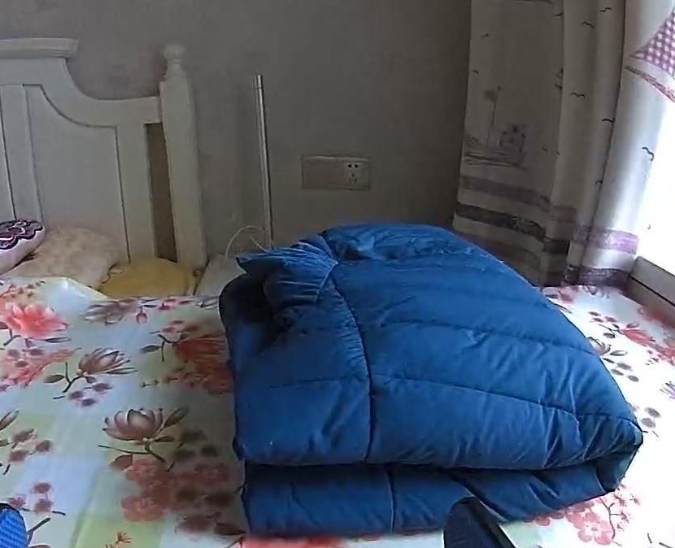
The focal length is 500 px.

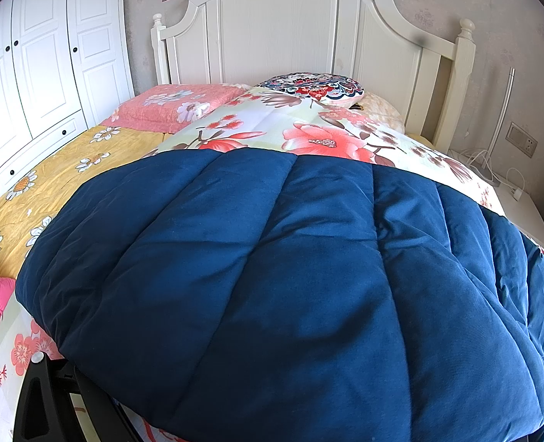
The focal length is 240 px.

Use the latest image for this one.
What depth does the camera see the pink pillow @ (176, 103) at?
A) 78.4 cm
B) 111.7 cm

A

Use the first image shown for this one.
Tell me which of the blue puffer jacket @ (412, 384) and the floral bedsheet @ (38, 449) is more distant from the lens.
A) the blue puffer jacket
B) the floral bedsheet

B

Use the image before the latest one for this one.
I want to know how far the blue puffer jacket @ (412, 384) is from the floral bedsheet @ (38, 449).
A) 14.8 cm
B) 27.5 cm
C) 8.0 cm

B

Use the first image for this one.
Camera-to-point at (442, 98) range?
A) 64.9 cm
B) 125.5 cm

B

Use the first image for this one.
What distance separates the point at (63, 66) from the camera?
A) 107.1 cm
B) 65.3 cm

A

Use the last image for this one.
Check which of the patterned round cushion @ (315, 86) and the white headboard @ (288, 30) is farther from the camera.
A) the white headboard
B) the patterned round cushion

A

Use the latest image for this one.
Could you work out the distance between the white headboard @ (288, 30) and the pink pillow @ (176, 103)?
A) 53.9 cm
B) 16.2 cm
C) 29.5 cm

A

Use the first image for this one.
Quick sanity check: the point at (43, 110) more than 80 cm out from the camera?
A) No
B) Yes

B

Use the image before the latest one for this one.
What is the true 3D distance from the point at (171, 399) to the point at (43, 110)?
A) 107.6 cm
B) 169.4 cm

A

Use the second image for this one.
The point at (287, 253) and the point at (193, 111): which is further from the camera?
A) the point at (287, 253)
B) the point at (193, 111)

B

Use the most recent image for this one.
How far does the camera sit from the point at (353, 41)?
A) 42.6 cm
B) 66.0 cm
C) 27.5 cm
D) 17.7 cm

B

